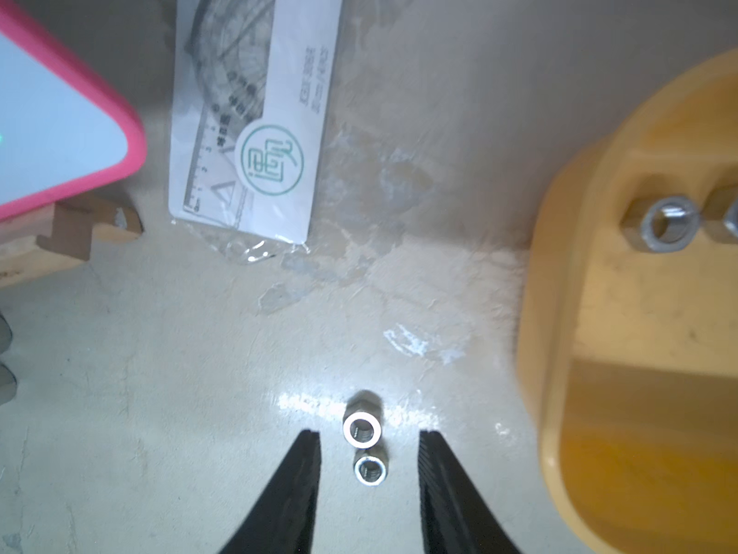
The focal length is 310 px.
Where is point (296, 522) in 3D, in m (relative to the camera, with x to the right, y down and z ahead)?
(-0.017, 0.053, 0.072)

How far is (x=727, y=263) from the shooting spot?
151mm

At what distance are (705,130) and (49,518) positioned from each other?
17.85 inches

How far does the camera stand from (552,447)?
11.0 cm

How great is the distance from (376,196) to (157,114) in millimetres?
127

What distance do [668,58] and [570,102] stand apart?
0.04m

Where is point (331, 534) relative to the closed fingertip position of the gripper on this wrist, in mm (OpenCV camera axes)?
(-25, 106, 108)

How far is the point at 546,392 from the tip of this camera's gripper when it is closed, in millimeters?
63

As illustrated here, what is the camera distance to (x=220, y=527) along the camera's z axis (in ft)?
0.69

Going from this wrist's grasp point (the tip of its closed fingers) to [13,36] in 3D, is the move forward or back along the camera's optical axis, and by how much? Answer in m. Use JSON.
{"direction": "back", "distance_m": 0.019}

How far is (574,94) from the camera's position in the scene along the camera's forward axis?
0.487ft

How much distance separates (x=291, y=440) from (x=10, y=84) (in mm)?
189

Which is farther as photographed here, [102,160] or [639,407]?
[639,407]

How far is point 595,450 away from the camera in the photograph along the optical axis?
15.9 cm

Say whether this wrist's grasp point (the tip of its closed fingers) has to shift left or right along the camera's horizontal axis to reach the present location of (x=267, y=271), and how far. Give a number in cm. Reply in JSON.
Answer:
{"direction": "left", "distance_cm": 5.9}

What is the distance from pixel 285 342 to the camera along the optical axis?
7.27 inches

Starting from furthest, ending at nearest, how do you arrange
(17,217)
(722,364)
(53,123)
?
(722,364) → (17,217) → (53,123)

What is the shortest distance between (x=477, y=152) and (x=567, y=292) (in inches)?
3.35

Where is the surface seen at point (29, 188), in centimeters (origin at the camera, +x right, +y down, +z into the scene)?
(-13.5, -3.3, 12.3)

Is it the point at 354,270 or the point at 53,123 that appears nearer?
the point at 53,123

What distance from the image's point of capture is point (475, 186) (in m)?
0.16

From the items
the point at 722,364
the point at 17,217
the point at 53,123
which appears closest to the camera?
the point at 53,123

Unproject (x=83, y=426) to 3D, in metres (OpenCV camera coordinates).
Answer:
(-0.192, 0.094, 0.210)

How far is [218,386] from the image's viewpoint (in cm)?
19.4

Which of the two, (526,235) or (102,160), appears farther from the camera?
(526,235)

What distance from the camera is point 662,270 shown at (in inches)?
6.08

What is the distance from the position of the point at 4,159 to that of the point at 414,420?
211 millimetres
